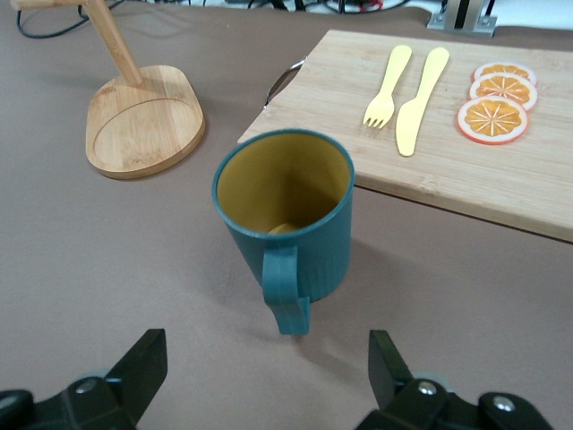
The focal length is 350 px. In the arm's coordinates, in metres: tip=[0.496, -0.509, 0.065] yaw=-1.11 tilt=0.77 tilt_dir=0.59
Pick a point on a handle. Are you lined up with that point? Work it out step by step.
Handle: at (291, 309)
Going straight down, the gripper lands at: (288, 386)
Offset right in the picture ≈ 0.010 m
Offset up in the picture ≈ 0.025 m
Picture right, in the arm's axes = (cos(yaw), sin(yaw)) = (cos(-1.11), sin(-1.11)) = (0.445, -0.896)
Picture up, in the arm's axes = (-sin(yaw), cos(yaw)) = (0.896, 0.445)
Move = offset right * picture right + offset up * picture up = 0.010 * (0.445, -0.896) + 0.025 * (0.896, 0.445) = (0.027, 0.002) m
New position = tip + move = (0.496, -0.509) + (0.027, 0.002) = (0.523, -0.507) m
Length of the move = sqrt(0.027^2 + 0.002^2) = 0.027 m
Lined up (within 0.02 m)? 0.027 >= 0.02, so no
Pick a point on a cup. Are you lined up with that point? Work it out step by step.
Cup: at (283, 185)
Going straight down, the gripper lands at: (288, 386)
Offset right in the picture ≈ 0.004 m
Offset up in the picture ≈ 0.127 m
Picture right, in the arm's axes = (cos(yaw), sin(yaw)) = (cos(-1.11), sin(-1.11)) = (0.445, -0.896)
Picture up, in the arm's axes = (-sin(yaw), cos(yaw)) = (0.896, 0.445)
Move = offset right * picture right + offset up * picture up = 0.004 * (0.445, -0.896) + 0.127 * (0.896, 0.445) = (0.116, 0.053) m
New position = tip + move = (0.496, -0.509) + (0.116, 0.053) = (0.612, -0.456) m
Length of the move = sqrt(0.116^2 + 0.053^2) = 0.128 m
Lined up (within 0.02 m)? 0.128 >= 0.02, so no
